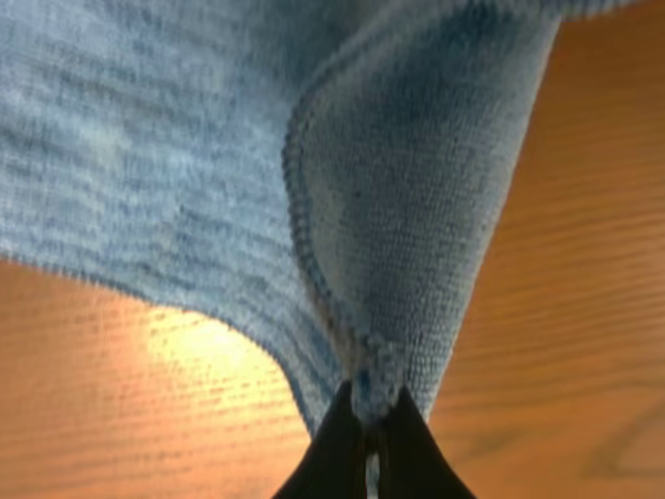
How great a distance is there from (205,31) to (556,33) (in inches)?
4.16

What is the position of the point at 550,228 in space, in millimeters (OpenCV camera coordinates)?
(80, -8, 158)

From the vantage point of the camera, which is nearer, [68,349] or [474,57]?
[474,57]

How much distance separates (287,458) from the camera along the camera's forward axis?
18.8cm

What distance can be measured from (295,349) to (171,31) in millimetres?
107

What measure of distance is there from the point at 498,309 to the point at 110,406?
151mm

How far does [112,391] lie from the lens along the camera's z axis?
0.561 feet

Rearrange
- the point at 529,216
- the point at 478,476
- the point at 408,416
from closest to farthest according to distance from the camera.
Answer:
the point at 408,416 → the point at 529,216 → the point at 478,476

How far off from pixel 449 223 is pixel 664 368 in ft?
0.438

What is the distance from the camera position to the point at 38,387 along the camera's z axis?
16.8 centimetres

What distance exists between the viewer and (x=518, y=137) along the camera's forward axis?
14.0cm

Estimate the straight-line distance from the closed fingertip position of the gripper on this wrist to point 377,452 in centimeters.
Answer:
2.9

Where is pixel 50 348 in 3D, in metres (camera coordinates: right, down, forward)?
(-0.098, 0.034, 0.163)

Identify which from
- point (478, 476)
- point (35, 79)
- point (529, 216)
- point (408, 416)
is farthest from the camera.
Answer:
point (478, 476)

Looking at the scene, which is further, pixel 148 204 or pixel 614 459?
pixel 614 459

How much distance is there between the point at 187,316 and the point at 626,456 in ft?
0.685

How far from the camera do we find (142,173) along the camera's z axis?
0.140 metres

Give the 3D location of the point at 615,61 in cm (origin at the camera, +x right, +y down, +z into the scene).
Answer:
(9.2, -6.1, 13.9)

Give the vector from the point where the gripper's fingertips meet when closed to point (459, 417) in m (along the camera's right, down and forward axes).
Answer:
(0.047, 0.037, 0.092)

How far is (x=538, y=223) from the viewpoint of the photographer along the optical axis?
15.7 cm

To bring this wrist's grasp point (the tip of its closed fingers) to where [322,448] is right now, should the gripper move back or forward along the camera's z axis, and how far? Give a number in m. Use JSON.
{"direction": "back", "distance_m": 0.027}

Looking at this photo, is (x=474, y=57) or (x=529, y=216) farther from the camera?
(x=529, y=216)

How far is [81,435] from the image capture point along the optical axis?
17.7cm

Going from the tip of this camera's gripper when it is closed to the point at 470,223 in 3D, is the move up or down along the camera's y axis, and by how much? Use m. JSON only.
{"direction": "up", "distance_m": 0.043}

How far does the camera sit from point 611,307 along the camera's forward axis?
17.2cm

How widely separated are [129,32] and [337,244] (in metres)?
0.082

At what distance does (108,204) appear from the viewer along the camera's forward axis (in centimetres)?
14.2
